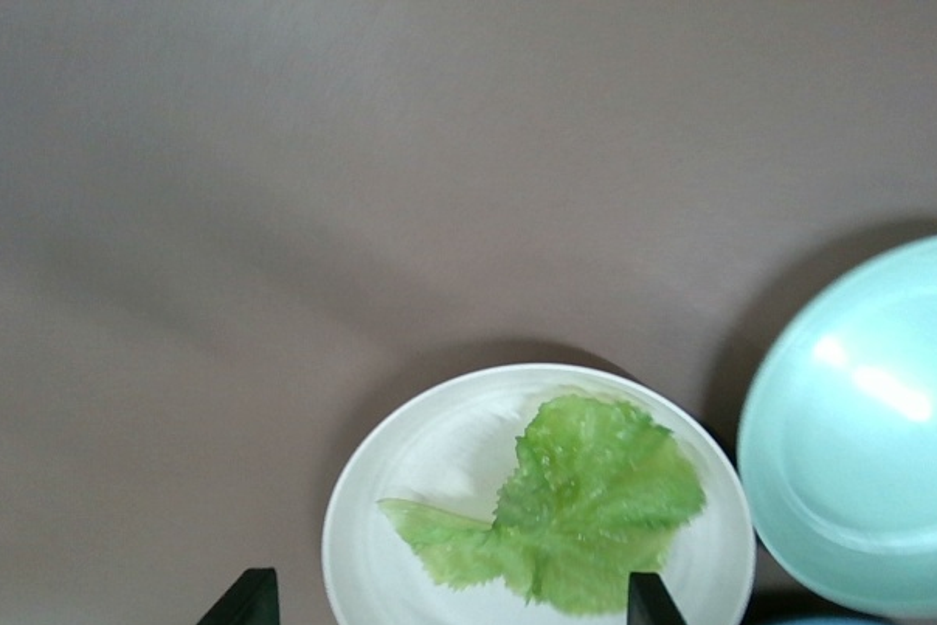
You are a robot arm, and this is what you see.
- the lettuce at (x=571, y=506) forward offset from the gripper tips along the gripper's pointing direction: 15.3 cm
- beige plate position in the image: (x=362, y=576)
